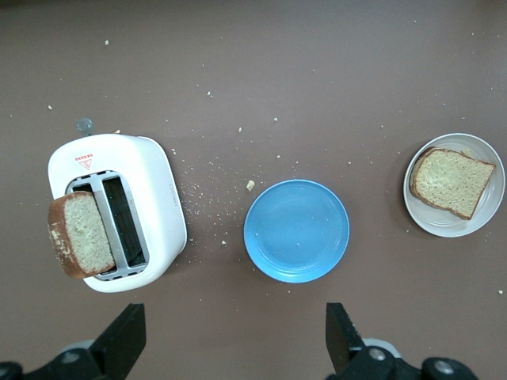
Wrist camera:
[request] is the toaster on the left of the claw? (yes/no)
[reply] yes
[request] Determine if the blue plate at (296, 223) sits right or left of the toaster in the picture.
[reply] right
[request] fingertips past the blue plate at (296, 223) after moving the gripper 9 in forward? (yes/no)
[reply] no
